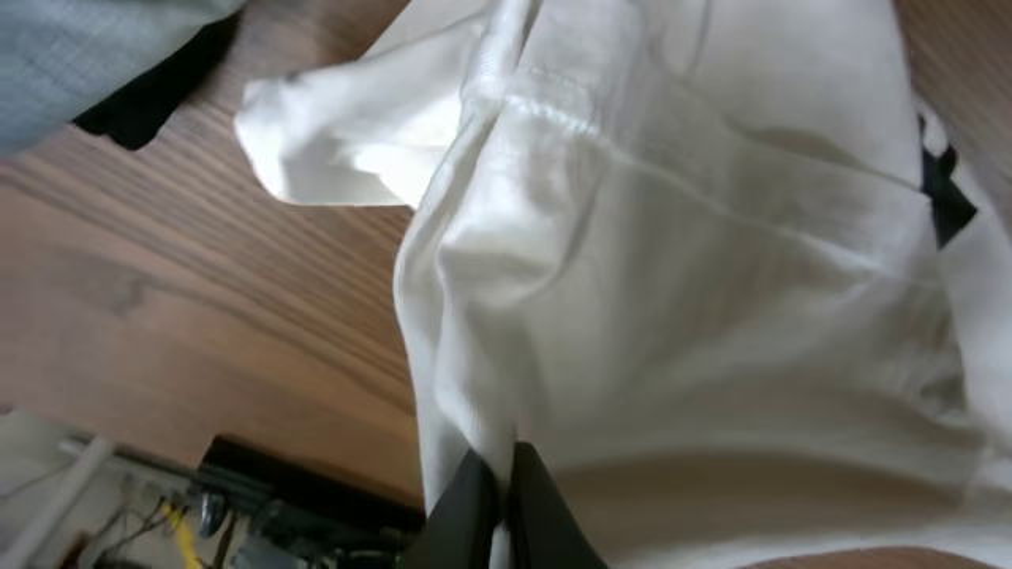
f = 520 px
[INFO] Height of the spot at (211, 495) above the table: 2.2 centimetres
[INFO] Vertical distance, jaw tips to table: 12.8 centimetres
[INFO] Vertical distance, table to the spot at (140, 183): 0.0 centimetres
